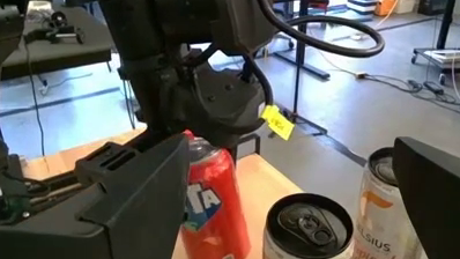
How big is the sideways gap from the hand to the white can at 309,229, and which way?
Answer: Right by 1.6 centimetres
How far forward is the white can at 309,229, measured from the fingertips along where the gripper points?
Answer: 9.0 centimetres
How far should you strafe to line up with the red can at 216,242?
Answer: Left by 5.8 centimetres
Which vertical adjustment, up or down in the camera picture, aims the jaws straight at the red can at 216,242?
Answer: Down
